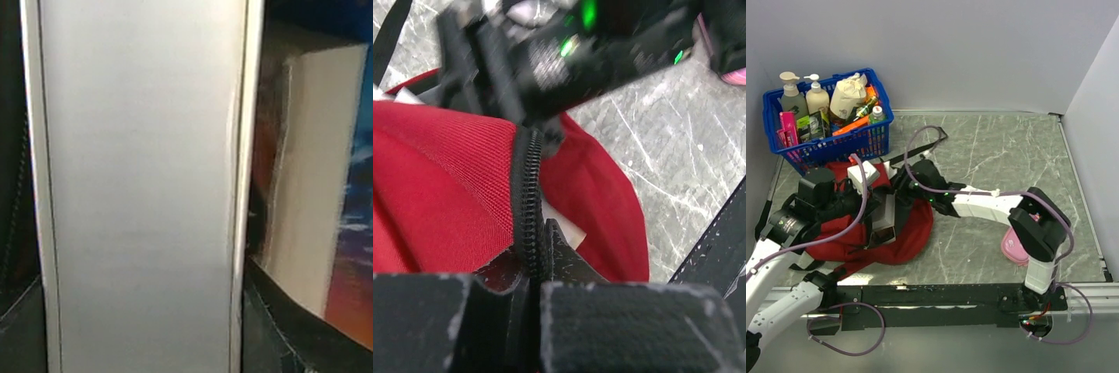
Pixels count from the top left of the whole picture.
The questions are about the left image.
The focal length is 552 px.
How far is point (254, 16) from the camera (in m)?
0.102
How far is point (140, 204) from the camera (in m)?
0.112
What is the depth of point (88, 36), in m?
0.103
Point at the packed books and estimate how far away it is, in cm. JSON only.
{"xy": [327, 185], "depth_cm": 20.2}
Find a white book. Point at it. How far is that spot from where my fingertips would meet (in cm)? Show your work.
Where the fingertips would meet: pixel (150, 264), depth ≈ 14.9 cm
White book: pixel (139, 141), depth ≈ 10.8 cm
Ahead = object depth - fingertip depth = 10.8 - 14.9 = -4.1 cm
Right of the fingertips ≈ -0.1 cm
Down from the fingertips ≈ -2.9 cm
Distance = √(ahead² + right² + down²) = √((-4.1)² + (-0.1)² + (-2.9)²) = 5.0 cm
